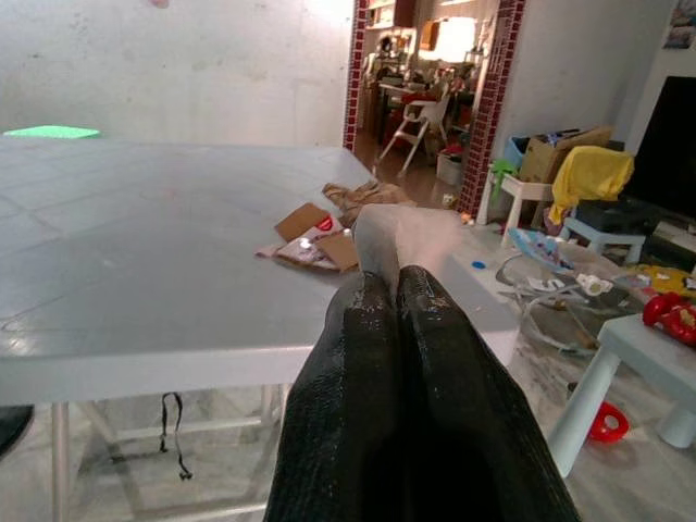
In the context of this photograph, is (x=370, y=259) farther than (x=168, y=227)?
No

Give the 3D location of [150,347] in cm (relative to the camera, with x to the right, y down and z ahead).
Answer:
(-15.3, 7.1, 33.8)

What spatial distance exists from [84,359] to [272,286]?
0.564 feet

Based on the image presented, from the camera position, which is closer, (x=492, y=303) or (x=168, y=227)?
(x=492, y=303)

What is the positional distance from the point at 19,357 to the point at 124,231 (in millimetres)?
238

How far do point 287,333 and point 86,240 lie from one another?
28.7 centimetres

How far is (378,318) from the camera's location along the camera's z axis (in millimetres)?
73

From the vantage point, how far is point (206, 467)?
108.6cm

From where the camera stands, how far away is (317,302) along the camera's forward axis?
417 mm

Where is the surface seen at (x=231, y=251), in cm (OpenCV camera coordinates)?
(-13.5, -0.3, 50.2)

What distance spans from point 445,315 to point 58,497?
95.5cm

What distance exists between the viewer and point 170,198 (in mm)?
659

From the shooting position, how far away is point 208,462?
3.597 feet

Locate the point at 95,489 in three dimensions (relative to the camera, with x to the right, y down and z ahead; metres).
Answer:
(-0.578, 0.534, 1.000)

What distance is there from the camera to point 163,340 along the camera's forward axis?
1.137 feet

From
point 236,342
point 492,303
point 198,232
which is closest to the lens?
point 236,342

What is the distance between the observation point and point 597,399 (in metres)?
1.013

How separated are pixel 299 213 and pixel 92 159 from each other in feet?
1.789

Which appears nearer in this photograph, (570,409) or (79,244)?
(79,244)

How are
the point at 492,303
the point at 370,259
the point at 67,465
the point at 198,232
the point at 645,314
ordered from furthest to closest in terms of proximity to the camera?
the point at 645,314, the point at 67,465, the point at 198,232, the point at 492,303, the point at 370,259

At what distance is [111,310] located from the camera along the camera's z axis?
0.377m

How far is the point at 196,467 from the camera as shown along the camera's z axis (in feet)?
3.552

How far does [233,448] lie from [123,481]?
0.838 ft
